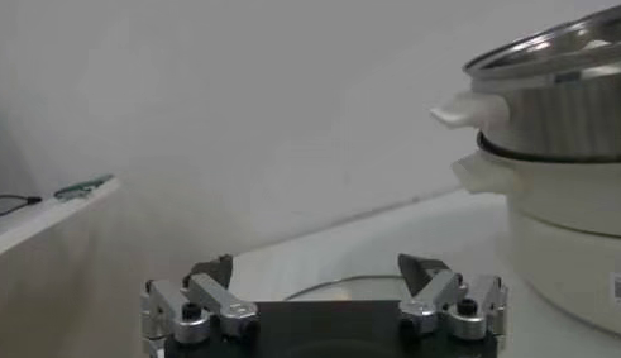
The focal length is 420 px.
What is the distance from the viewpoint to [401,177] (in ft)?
2.326

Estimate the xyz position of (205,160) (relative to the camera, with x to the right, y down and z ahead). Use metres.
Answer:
(-0.186, -0.034, 0.729)

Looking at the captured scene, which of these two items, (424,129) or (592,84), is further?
(424,129)

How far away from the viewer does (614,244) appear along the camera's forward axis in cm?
29.1

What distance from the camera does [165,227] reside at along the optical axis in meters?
0.768

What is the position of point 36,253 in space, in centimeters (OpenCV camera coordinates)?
(-54.6, 14.8, 80.4)

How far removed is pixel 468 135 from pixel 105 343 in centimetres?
80.4

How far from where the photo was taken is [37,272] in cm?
81.5

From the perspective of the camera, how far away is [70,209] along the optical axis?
0.517 m

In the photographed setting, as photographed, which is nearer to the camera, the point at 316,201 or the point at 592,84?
the point at 592,84

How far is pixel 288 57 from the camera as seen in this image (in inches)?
26.49

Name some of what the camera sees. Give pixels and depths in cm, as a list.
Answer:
- steamer (608,244): 29.4 cm

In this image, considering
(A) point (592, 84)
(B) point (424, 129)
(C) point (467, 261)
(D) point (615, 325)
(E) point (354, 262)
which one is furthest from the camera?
(B) point (424, 129)

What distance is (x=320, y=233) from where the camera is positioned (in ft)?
2.336

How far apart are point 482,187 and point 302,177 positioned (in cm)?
40.4

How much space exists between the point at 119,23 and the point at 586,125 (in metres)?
0.688

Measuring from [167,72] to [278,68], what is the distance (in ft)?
0.633

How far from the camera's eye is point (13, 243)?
1.395 ft
